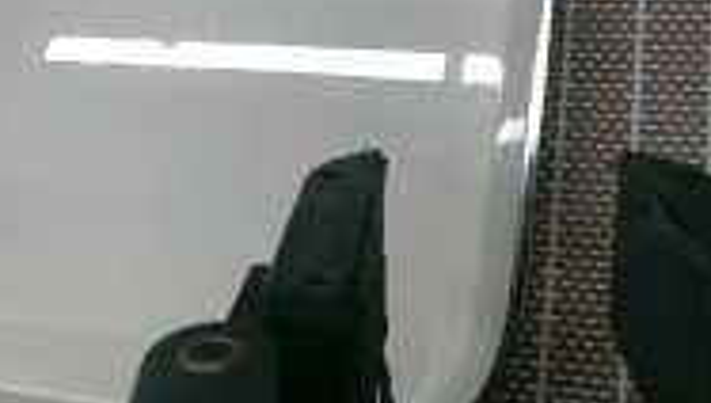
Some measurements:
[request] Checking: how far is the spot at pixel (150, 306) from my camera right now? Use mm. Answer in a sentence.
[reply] The spot at pixel (150, 306) lies at roughly 154 mm from the camera.
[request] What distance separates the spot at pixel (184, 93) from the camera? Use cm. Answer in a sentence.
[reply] Along the camera's viewing axis, the spot at pixel (184, 93) is 16.5 cm out.
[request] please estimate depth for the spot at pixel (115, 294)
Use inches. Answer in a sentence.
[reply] The z-distance from the camera to the spot at pixel (115, 294) is 6.2 in.
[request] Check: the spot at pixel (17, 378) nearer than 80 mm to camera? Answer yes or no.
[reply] no
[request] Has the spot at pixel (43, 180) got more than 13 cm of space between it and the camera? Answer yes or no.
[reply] yes
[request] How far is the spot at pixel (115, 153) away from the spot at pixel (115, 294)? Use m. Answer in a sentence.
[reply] The Euclidean distance from the spot at pixel (115, 153) to the spot at pixel (115, 294) measures 0.028 m.
